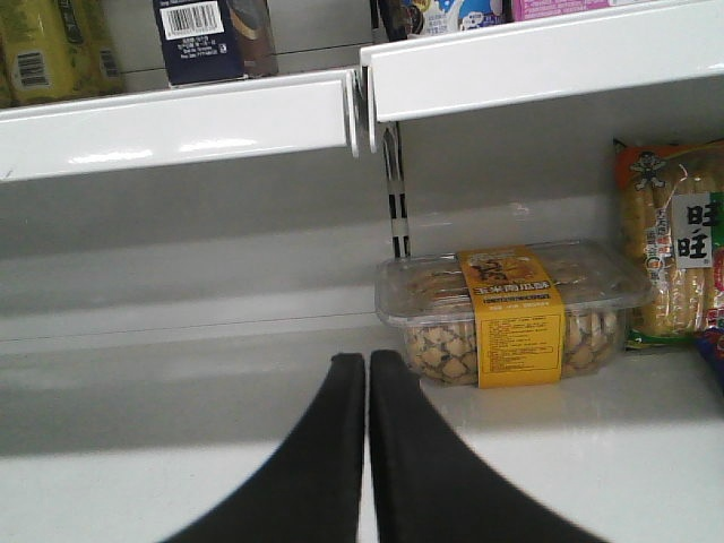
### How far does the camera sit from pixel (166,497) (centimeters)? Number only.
44.1

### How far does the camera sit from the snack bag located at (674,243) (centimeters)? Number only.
52.9

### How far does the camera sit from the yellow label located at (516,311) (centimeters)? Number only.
46.7

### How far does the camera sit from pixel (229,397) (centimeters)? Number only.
56.4

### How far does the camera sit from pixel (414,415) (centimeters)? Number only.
8.8

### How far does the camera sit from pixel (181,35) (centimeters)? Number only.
29.6

